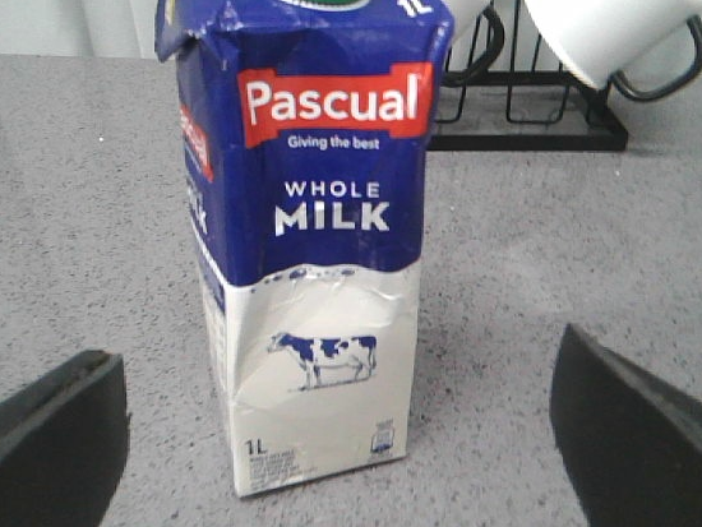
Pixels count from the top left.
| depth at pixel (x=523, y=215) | 43.3 cm. |
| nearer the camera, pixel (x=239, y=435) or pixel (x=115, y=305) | Pixel (x=239, y=435). |
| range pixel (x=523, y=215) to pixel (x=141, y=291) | 25.6 cm. |
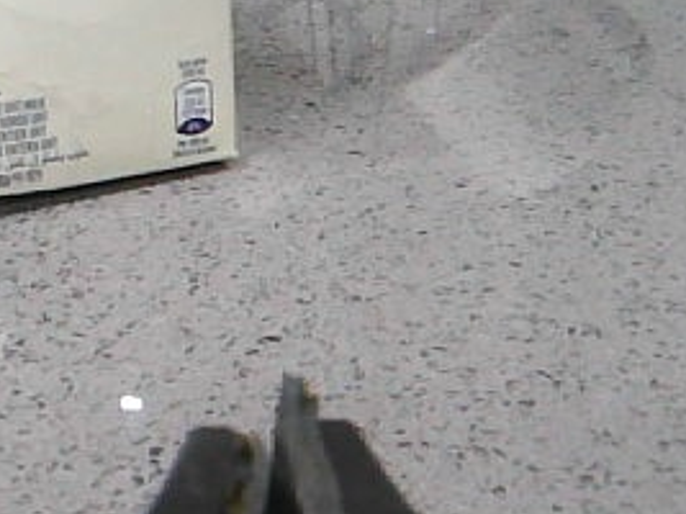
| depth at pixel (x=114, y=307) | 27.1 cm. |
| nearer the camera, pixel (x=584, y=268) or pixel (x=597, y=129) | Pixel (x=584, y=268). |
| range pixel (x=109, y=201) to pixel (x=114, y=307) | 5.0 cm. |
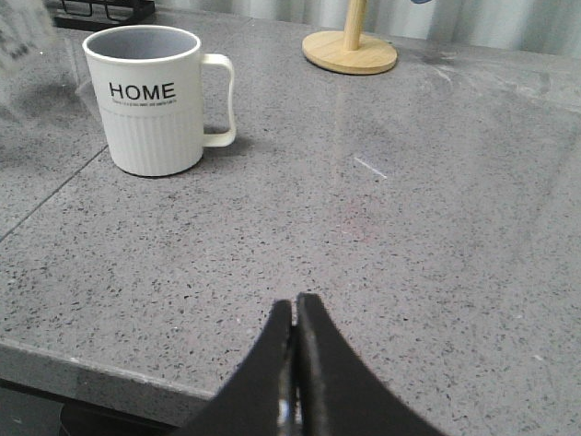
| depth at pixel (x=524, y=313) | 27.9 cm. |
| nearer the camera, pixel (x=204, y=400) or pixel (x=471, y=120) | Pixel (x=204, y=400). |
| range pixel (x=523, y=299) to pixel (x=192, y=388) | 20.6 cm. |
